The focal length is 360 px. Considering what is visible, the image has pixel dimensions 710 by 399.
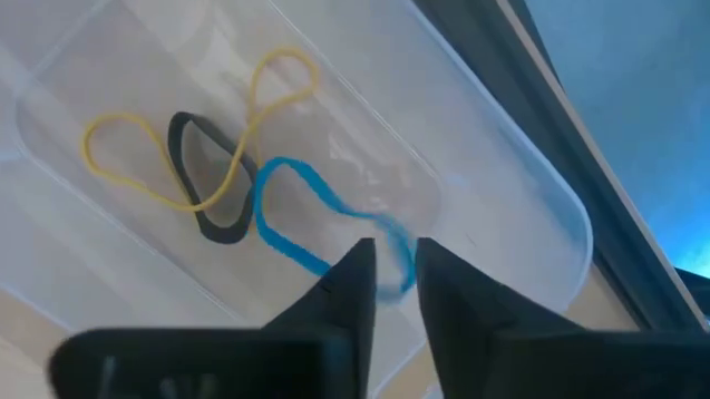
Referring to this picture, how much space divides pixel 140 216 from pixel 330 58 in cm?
10.9

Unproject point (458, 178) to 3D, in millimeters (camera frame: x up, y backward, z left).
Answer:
(10, -179, -51)

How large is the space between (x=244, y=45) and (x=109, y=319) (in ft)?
0.45

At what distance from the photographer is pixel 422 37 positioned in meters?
0.16

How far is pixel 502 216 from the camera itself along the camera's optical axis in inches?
7.33

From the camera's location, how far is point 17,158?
14.8 cm

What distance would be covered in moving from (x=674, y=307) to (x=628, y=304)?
2.3 centimetres

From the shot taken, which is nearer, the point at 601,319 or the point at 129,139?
the point at 129,139

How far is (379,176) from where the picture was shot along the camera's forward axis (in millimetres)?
173

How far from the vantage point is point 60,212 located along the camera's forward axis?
15.4cm

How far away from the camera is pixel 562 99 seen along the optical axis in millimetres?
174

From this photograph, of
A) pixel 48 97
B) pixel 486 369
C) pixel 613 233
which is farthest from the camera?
pixel 613 233

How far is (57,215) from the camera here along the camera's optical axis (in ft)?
0.51

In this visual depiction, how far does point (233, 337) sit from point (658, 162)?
0.755 ft

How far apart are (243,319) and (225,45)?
125 mm

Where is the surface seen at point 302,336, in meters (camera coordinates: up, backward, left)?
(-0.013, -0.035, 0.005)

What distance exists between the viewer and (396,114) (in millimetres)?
168

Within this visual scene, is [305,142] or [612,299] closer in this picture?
[305,142]

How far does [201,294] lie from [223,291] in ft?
0.03

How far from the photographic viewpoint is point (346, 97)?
164 millimetres

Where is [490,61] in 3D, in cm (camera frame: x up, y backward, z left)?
(6.4, -16.8, -6.3)

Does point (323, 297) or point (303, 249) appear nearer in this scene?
point (323, 297)

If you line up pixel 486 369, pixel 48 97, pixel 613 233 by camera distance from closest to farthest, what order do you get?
pixel 486 369
pixel 48 97
pixel 613 233
